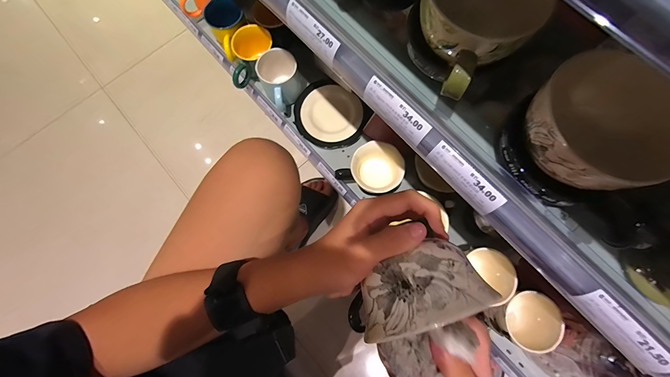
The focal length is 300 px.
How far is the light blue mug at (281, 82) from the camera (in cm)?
65.6
